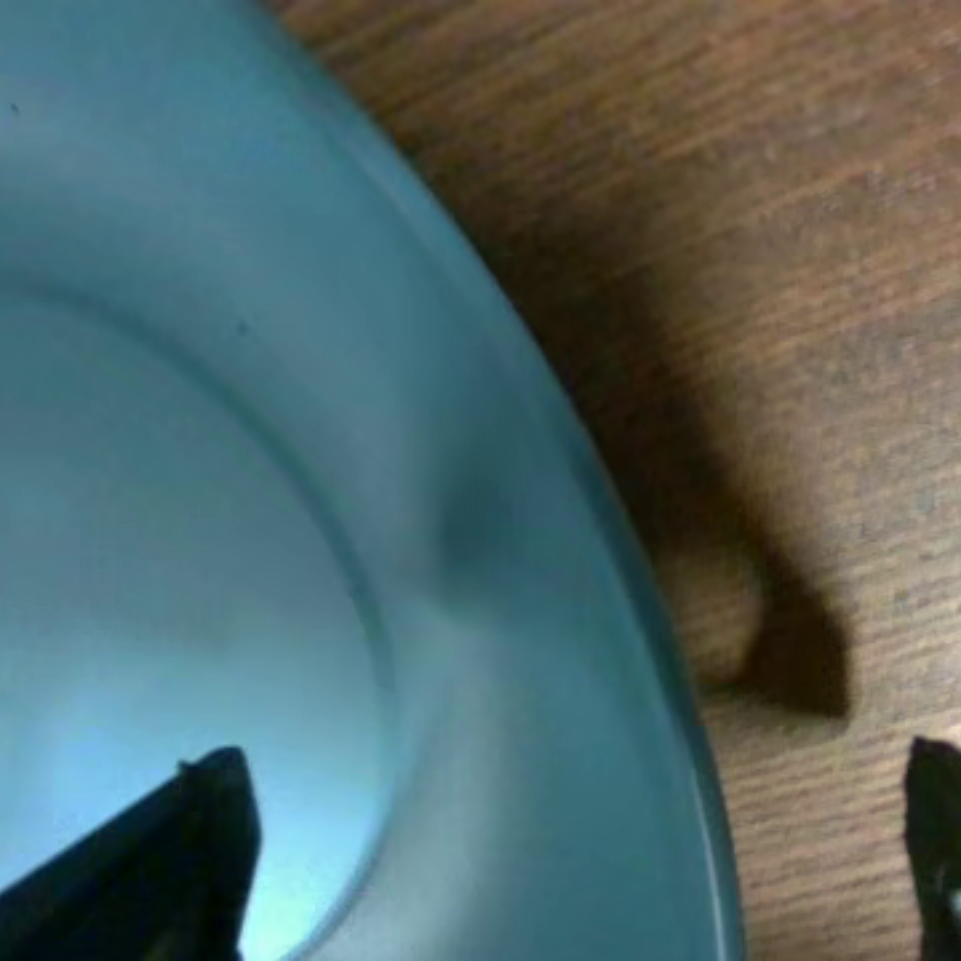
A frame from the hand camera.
TCP correction for the plate at pixel column 166, row 503:
Left 5 cm; up 2 cm
